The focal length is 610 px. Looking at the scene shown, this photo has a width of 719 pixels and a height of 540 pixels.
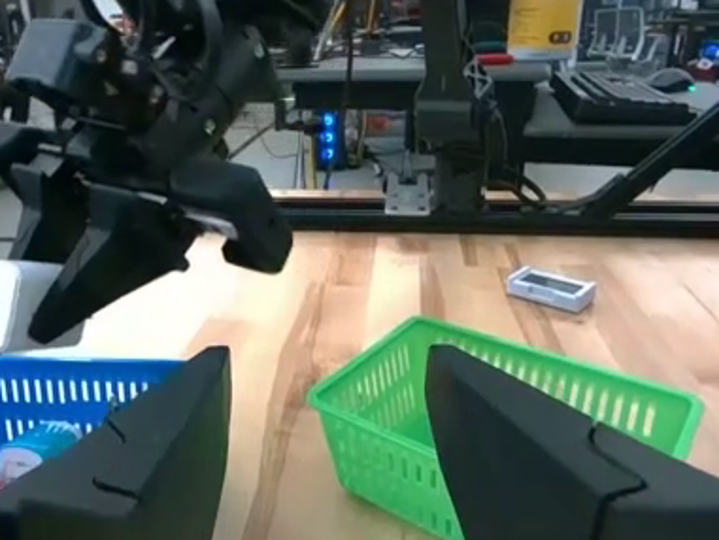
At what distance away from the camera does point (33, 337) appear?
26.4 cm

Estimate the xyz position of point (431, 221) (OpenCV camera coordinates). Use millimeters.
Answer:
(76, -53, 687)

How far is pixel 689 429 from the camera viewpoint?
0.281 metres

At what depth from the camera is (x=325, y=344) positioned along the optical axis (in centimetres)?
45.6

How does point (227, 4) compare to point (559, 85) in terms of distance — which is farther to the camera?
point (559, 85)

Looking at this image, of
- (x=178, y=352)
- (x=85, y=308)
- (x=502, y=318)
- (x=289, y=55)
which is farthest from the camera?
(x=289, y=55)

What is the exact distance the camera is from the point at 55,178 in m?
0.286

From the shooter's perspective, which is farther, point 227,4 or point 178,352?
point 178,352

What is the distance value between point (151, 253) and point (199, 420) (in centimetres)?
22.2

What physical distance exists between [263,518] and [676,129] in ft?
2.713

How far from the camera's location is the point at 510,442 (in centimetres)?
8.0

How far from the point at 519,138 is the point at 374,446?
0.782m

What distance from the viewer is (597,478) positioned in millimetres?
65

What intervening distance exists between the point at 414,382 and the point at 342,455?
83 mm

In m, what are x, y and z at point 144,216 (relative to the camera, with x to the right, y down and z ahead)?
(-0.097, -0.024, 0.266)

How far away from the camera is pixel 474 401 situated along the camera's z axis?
89 mm

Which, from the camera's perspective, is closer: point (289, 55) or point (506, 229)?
point (506, 229)

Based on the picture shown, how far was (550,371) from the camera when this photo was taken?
1.093 ft

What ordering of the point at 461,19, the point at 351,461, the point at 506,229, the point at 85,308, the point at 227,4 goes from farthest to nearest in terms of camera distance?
the point at 506,229 → the point at 461,19 → the point at 227,4 → the point at 351,461 → the point at 85,308

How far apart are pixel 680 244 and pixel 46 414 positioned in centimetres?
60.1

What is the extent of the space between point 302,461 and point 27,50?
0.808 feet

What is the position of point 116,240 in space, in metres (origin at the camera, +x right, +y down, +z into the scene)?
(-0.112, -0.013, 0.269)

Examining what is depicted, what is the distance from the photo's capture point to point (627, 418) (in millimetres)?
316
